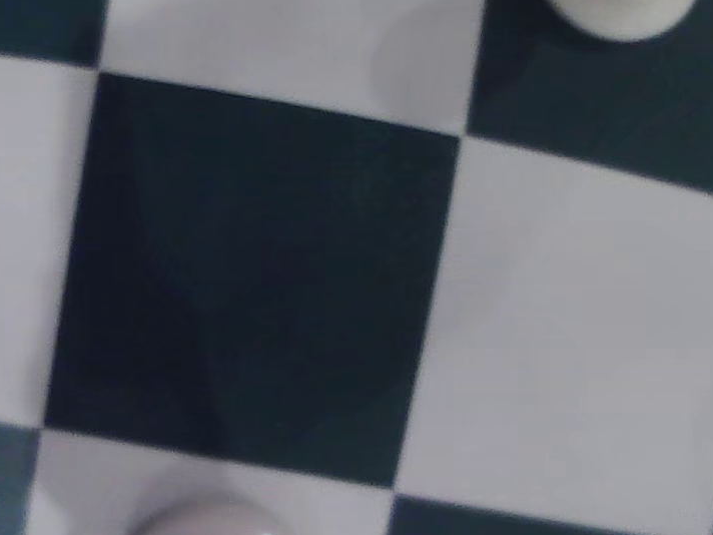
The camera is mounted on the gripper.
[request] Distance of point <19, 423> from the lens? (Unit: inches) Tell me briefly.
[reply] The range from the camera to point <19, 423> is 4.8 in.
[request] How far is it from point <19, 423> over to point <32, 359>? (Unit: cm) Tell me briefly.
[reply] The real-world distance between point <19, 423> and point <32, 359> is approximately 0.7 cm.
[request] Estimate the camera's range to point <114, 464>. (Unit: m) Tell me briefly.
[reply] Point <114, 464> lies at roughly 0.124 m from the camera.
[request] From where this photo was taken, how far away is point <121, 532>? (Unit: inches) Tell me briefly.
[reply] Point <121, 532> lies at roughly 4.9 in from the camera.
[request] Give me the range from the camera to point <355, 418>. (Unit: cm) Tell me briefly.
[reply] The camera is separated from point <355, 418> by 12.6 cm.
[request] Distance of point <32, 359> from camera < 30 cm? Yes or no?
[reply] yes
